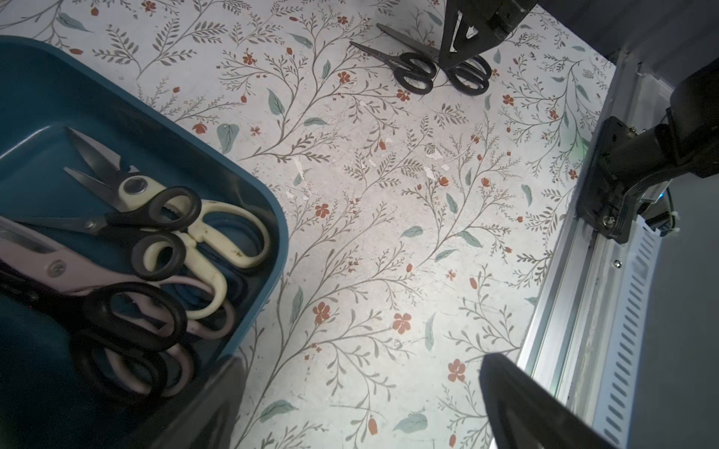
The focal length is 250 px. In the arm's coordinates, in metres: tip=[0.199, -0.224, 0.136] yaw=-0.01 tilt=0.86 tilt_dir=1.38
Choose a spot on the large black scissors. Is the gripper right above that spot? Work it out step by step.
Large black scissors: pixel (473, 70)
Spot straight below the gripper: (328, 344)
Gap right in the picture: about 0.183 m
Gap up in the picture: about 0.319 m
Picture right, in the arm's axes = (cos(yaw), sin(yaw)) = (cos(-0.01), sin(-0.01)) = (1.000, -0.010)
Picture up, in the arm's axes = (-sin(yaw), cos(yaw)) = (0.010, 1.000)
Move = gap right * picture right + gap up * picture up = 0.183 * (1.000, -0.010) + 0.319 * (0.010, 1.000) = (0.186, 0.317) m
New position = tip + move = (0.199, -0.224) + (0.186, 0.317) = (0.385, 0.093) m
Distance to move = sqrt(0.186^2 + 0.317^2) = 0.368 m
Lined up (within 0.02 m)? 0.368 >= 0.02, so no
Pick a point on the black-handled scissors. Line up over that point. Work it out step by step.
Black-handled scissors: pixel (405, 69)
Spot straight below the gripper: (328, 344)
Gap right in the picture: about 0.086 m
Gap up in the picture: about 0.304 m
Picture right, in the arm's axes = (cos(yaw), sin(yaw)) = (cos(-0.01), sin(-0.01)) = (1.000, -0.010)
Picture up, in the arm's axes = (-sin(yaw), cos(yaw)) = (0.010, 1.000)
Move = gap right * picture right + gap up * picture up = 0.086 * (1.000, -0.010) + 0.304 * (0.010, 1.000) = (0.089, 0.303) m
New position = tip + move = (0.199, -0.224) + (0.089, 0.303) = (0.288, 0.079) m
Distance to move = sqrt(0.089^2 + 0.303^2) = 0.316 m
Lined up before moving (within 0.02 m)? 0.316 >= 0.02, so no
